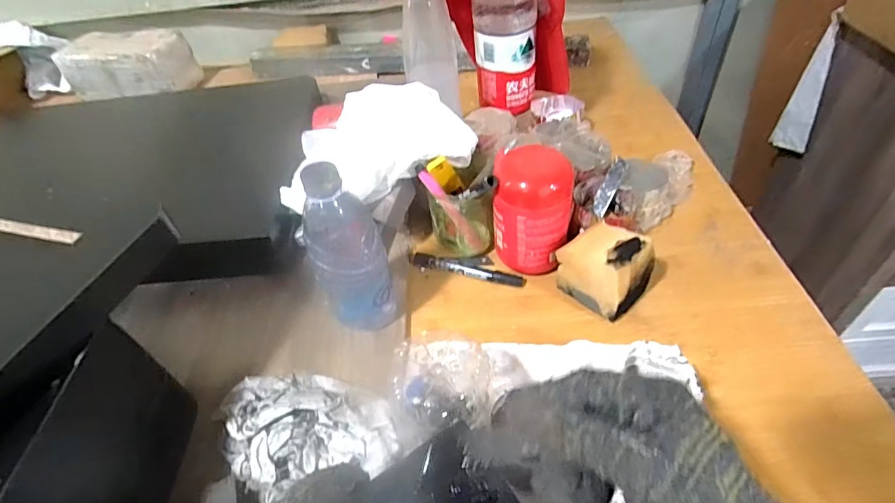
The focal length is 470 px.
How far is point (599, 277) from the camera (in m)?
0.471
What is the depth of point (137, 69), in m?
0.905
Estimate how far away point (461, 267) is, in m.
0.556
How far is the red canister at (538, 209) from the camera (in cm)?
51.8
